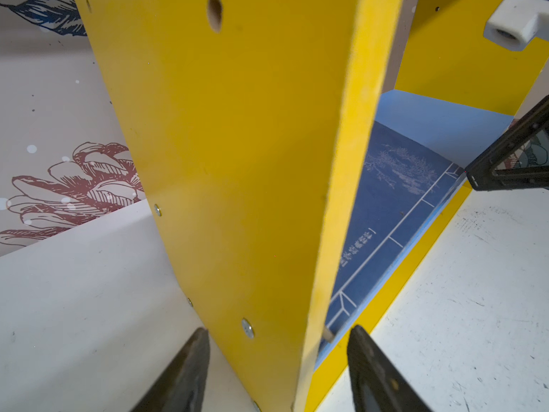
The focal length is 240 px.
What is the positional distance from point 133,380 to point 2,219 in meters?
0.309

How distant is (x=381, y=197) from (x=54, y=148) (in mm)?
446

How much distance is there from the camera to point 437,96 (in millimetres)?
438

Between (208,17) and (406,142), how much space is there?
20.7cm

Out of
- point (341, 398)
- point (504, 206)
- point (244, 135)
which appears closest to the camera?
point (244, 135)

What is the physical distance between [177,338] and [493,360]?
33.4 centimetres

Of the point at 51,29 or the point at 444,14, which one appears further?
the point at 444,14

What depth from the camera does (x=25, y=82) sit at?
1.009 ft

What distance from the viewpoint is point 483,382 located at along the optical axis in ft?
0.772

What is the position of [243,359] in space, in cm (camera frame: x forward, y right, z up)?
(17.9, -2.3, -10.5)

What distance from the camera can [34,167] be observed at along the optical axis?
1.140 feet

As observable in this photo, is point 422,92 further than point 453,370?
Yes

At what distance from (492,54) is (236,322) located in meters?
0.509

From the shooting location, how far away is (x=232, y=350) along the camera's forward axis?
201mm

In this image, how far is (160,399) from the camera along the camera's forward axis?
0.063 meters

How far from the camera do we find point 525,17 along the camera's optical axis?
0.158m

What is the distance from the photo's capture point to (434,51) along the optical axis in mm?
413

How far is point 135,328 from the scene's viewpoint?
0.274 m

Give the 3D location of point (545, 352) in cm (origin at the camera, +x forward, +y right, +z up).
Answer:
(25.4, 28.8, -14.5)

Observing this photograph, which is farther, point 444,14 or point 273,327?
point 444,14

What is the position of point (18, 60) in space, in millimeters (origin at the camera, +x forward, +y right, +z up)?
(295, -317, 168)

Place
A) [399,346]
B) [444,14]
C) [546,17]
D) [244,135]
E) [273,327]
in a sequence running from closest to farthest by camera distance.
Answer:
[244,135] < [273,327] < [546,17] < [399,346] < [444,14]

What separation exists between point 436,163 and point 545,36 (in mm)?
100
